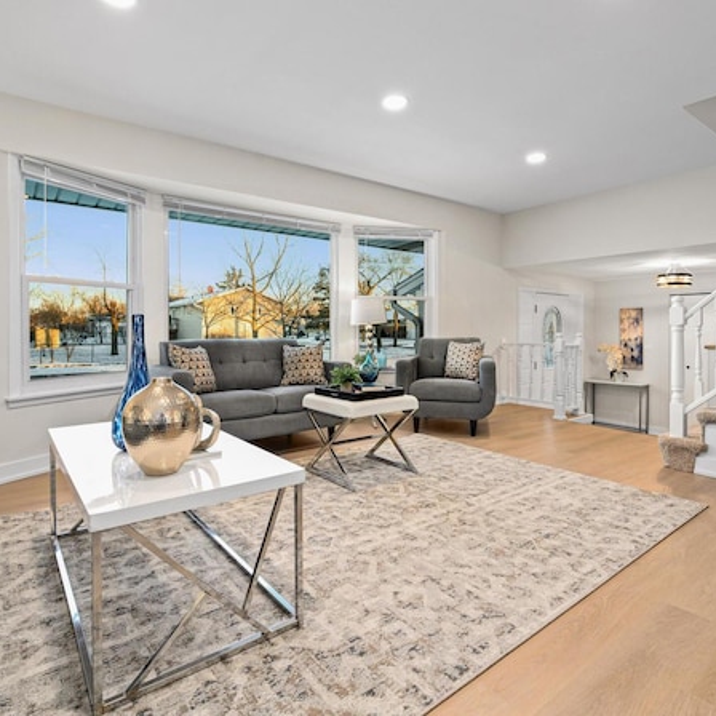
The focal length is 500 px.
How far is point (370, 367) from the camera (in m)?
3.582
